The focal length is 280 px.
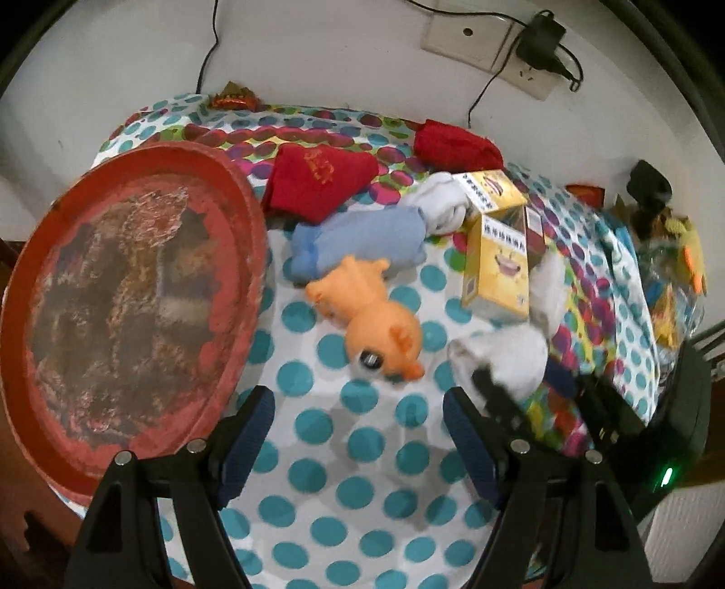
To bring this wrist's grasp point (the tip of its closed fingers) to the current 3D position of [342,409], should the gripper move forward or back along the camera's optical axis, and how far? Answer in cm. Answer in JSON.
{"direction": "forward", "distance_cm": 4.0}

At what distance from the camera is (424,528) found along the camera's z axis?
14.7 centimetres

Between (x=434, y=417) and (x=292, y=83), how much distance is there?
0.398 m

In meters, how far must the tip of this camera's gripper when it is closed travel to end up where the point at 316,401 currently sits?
0.052

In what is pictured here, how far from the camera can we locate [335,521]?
0.142 meters

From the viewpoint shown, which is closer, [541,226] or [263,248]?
[263,248]

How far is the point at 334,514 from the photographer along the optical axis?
0.473 feet

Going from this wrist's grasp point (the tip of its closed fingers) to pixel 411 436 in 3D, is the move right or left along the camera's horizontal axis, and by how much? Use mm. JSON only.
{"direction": "right", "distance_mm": 36}

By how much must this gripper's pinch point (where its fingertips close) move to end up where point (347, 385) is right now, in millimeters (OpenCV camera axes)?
(-7, 13, 46)

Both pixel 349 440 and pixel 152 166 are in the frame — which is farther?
pixel 152 166

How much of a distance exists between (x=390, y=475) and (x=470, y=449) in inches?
3.88

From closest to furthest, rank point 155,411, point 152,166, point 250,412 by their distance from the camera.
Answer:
point 250,412 < point 155,411 < point 152,166

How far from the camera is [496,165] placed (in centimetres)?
25.0

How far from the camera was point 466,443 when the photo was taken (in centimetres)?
8.6

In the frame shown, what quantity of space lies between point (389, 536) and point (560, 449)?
0.165m

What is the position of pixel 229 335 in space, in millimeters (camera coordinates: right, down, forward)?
(-87, 16, 174)

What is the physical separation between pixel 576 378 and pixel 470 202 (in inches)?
6.85

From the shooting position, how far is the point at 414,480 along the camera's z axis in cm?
16.0

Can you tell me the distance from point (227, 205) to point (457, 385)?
0.236m

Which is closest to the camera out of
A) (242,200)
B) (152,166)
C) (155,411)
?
(155,411)

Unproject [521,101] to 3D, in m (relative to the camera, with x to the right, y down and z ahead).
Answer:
(0.206, -0.267, 0.229)

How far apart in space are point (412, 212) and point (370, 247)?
42mm

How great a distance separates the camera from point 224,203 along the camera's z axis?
20.9 cm

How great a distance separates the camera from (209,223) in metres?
0.202

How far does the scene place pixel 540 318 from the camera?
194 millimetres

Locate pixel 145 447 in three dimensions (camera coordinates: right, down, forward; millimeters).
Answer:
(-147, 94, 134)

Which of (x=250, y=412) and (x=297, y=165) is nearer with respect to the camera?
(x=250, y=412)
